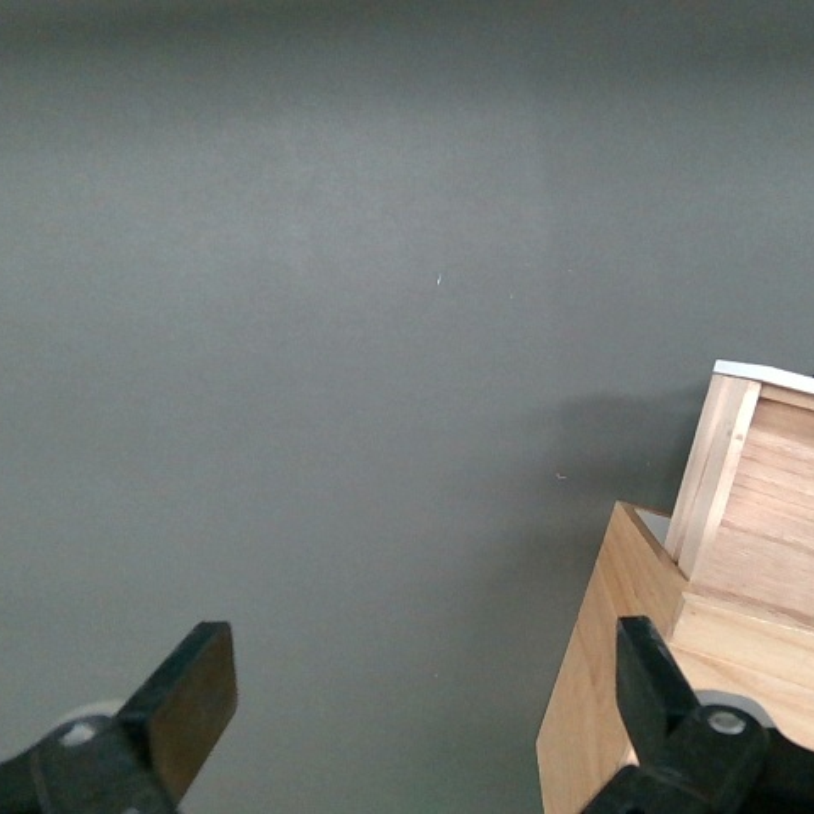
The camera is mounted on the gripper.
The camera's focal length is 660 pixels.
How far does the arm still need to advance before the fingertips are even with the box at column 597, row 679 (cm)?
Around 32.4cm forward.
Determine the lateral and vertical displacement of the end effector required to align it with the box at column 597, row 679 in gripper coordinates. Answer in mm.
Shift 108mm to the right and 170mm down.
